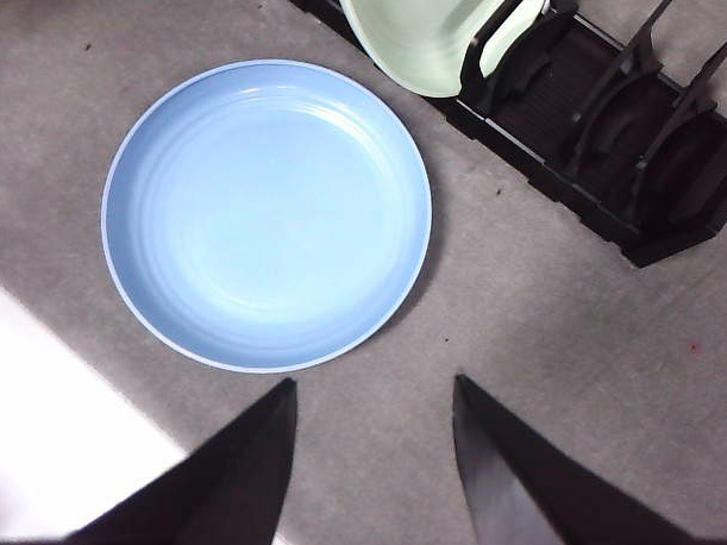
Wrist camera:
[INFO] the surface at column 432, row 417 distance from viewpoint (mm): 332
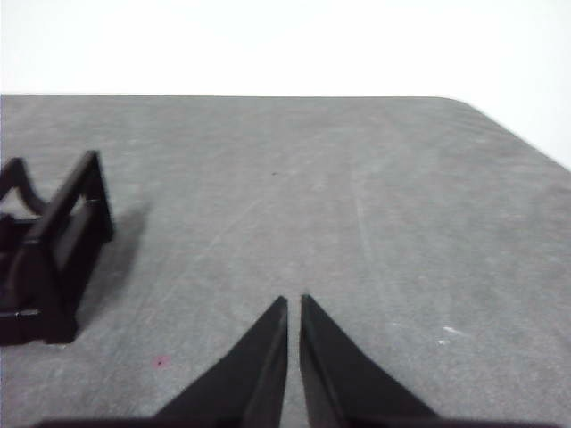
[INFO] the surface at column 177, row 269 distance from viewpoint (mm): 315
